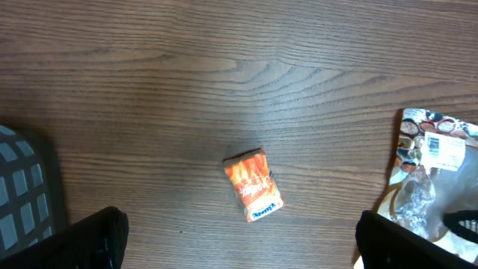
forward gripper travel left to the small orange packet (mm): 160
